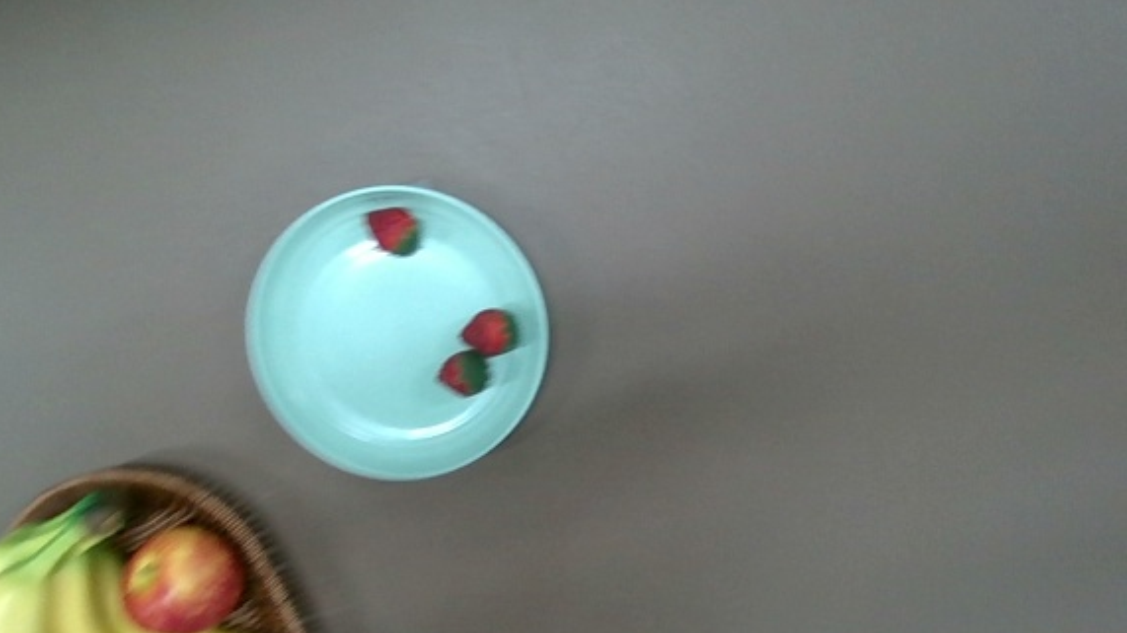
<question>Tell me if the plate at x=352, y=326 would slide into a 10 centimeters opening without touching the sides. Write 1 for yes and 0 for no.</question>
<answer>0</answer>
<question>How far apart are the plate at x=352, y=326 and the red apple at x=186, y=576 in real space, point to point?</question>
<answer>20.2 centimeters</answer>
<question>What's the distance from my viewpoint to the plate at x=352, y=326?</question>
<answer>52.5 centimeters</answer>
